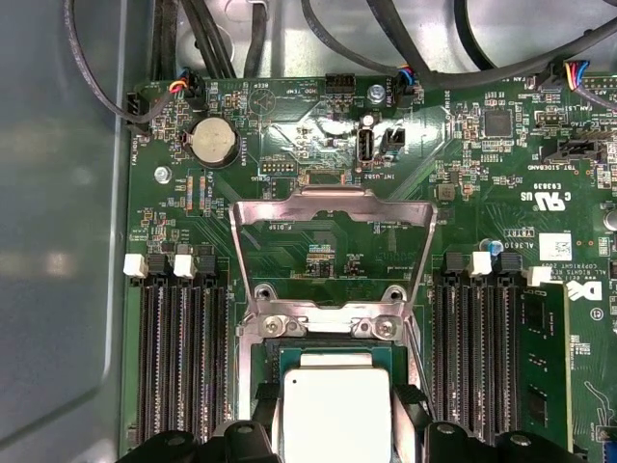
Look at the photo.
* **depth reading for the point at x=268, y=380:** 6.3 inches.
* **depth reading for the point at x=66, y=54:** 5.3 inches.
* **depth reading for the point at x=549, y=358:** 5.2 inches.
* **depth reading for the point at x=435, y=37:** 7.1 inches.
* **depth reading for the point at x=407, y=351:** 6.2 inches.
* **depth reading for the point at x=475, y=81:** 6.1 inches.
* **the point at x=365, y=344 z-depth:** 6.0 inches.
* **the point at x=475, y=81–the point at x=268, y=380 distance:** 6.0 inches.
